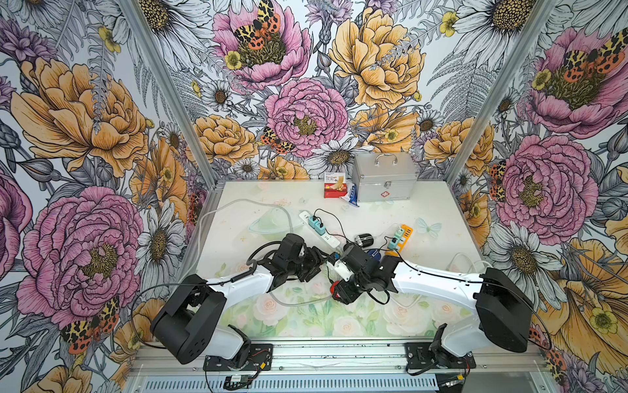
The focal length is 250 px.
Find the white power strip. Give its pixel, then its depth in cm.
(305, 215), 108.1 cm
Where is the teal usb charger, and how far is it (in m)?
(316, 225), 0.988 m
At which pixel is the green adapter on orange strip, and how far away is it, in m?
(392, 243), 0.932 m
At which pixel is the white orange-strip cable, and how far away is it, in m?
(474, 264), 0.920 m
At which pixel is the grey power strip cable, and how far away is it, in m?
(239, 201), 1.164 m
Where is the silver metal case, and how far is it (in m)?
(376, 177), 1.081 m
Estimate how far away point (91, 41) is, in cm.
60.9
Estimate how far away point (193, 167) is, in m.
1.114
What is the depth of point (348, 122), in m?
1.030
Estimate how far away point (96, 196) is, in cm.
62.6
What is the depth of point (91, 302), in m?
0.615
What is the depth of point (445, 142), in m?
1.109
